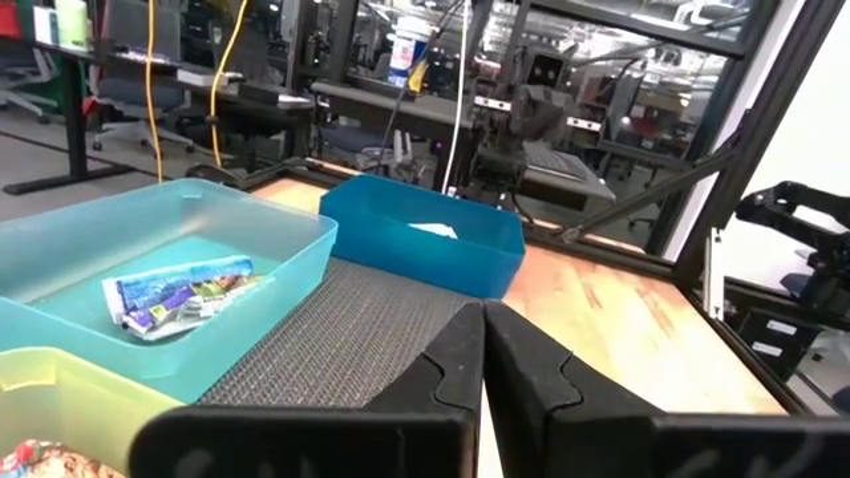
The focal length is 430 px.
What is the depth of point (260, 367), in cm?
33.1
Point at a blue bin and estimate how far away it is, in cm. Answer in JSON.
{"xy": [468, 264], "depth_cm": 52.6}
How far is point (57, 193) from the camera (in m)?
2.02
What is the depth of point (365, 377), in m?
0.35
